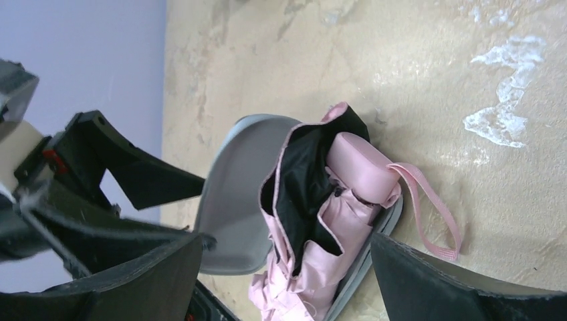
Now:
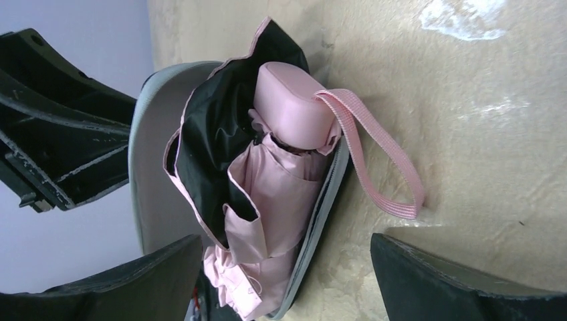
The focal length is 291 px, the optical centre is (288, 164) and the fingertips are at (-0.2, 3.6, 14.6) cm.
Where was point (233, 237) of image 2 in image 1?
[309, 267]
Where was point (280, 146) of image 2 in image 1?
[358, 200]
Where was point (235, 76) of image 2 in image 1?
[320, 142]
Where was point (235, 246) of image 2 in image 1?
[308, 275]
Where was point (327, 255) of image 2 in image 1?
[365, 286]
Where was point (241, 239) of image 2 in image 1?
[316, 269]
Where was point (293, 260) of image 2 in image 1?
[337, 290]
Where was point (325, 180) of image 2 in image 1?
[381, 227]
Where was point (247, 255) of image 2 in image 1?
[314, 283]
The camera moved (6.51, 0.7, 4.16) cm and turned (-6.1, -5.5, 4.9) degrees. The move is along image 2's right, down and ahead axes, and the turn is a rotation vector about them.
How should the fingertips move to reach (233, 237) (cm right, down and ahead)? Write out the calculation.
Match in image 1: (309, 267)
Lens distortion: small
Without the rotation = (309, 267) rotated by (6.1, 5.5, -4.9) degrees = (344, 231)
Disparity in x = 344 - 233 = 111 px
Pixels from centre = 344 - 288 = 56 px
Depth = (focal length × move right - pixels from centre × move ahead) / disparity = (291 × 6.51 - 56 × 4.16) / 111 = (1894.41 - 232.96) / 111 = 1661.45 / 111 = 15.0 cm
Right of the camera = (x - centre x) × depth / focal length = (233 - 288) × 15.0 / 291 = -2.8 cm
Down from the camera = (y - centre y) × depth / focal length = (237 - 164) × 15.0 / 291 = 3.8 cm
Offset = (right, down, depth) - fingertips = (-2.8, 3.8, 15.0) - (-0.2, 3.6, 14.6) = (-2.6, 0.2, 0.4) cm
If I closed now, would that point be between the fingertips? maybe
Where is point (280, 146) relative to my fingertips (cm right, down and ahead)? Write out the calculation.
Match in image 1: (358, 200)
Lens distortion: small
Without the rotation = (358, 200) rotated by (6.1, 5.5, -4.9) degrees = (389, 162)
Disparity in x = 389 - 280 = 109 px
Pixels from centre = 389 - 288 = 101 px
Depth = (focal length × move right - pixels from centre × move ahead) / disparity = (291 × 6.51 - 101 × 4.16) / 109 = (1894.41 - 420.16) / 109 = 1474.25 / 109 = 13.5 cm
Right of the camera = (x - centre x) × depth / focal length = (280 - 288) × 13.5 / 291 = -0.4 cm
Down from the camera = (y - centre y) × depth / focal length = (146 - 164) × 13.5 / 291 = -0.8 cm
Offset = (right, down, depth) - fingertips = (-0.4, -0.8, 13.5) - (-0.2, 3.6, 14.6) = (-0.2, -4.4, -1.1) cm
If I closed now, would that point be between the fingertips? no
